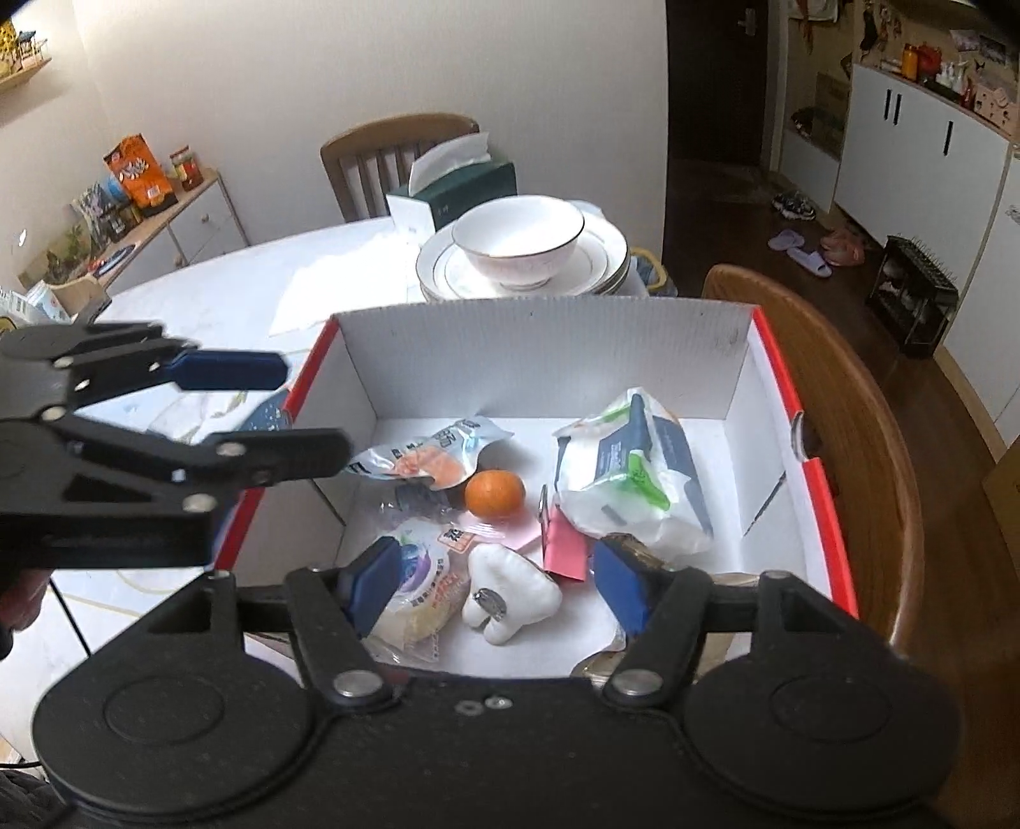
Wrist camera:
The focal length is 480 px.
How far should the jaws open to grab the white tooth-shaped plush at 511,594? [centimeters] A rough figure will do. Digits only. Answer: 4
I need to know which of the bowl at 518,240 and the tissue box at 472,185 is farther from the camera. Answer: tissue box
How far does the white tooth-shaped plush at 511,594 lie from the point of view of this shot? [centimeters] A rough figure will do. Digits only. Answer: 23
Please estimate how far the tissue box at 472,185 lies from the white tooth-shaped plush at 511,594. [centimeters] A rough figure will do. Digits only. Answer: 46
